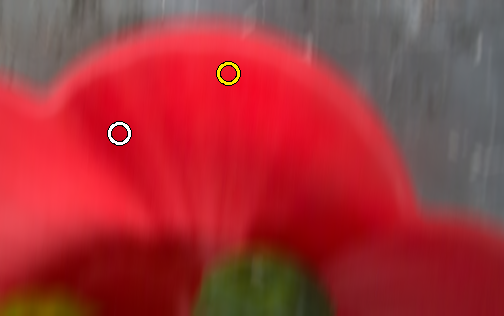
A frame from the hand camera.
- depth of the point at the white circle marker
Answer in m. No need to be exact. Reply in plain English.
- Roughly 0.09 m from the viewpoint.
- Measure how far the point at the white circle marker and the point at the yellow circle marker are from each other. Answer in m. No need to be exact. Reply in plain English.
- The distance is about 0.04 m.
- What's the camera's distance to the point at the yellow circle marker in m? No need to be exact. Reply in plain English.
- It's about 0.08 m away.
